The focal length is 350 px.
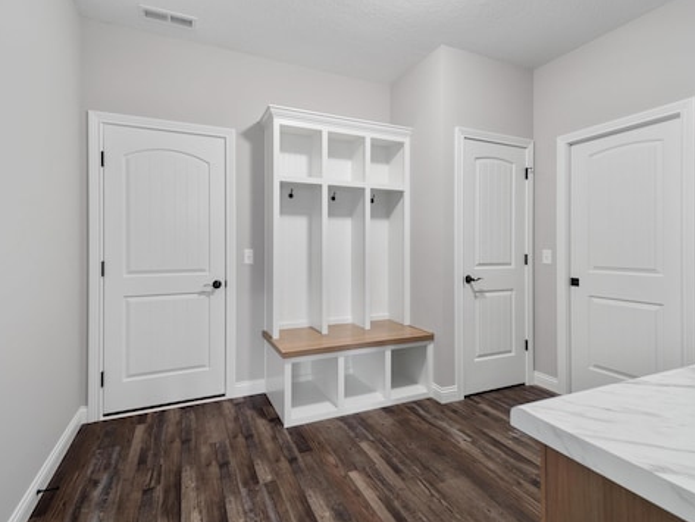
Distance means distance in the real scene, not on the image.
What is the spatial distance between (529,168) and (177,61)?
9.86ft

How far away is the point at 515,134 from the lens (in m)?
3.05

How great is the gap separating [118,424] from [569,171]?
12.7ft

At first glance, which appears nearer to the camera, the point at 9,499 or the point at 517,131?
the point at 9,499

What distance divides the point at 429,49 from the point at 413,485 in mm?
3026

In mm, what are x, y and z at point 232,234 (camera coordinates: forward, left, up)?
(2753, 917, 214)

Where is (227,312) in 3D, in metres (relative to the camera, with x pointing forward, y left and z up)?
(2.77, 0.96, -0.40)

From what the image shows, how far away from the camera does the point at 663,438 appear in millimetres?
659

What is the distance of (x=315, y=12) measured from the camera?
2335mm

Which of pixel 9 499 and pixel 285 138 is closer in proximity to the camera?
pixel 9 499

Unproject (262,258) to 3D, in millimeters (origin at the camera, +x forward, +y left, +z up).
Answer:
(2898, 717, 29)

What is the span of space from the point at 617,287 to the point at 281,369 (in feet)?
8.16

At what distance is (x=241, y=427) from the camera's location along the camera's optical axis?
235 cm

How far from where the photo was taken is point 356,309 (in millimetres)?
3037

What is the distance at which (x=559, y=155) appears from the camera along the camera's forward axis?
9.60 feet

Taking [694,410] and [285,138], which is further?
[285,138]

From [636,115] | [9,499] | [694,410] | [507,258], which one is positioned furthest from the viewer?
[507,258]

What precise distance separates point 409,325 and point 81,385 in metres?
2.47

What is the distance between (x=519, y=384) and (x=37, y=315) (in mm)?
3436

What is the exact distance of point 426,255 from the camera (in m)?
2.92

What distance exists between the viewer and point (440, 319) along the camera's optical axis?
9.17ft

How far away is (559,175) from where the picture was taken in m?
2.93

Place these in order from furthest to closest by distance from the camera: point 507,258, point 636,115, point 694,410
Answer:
point 507,258 → point 636,115 → point 694,410
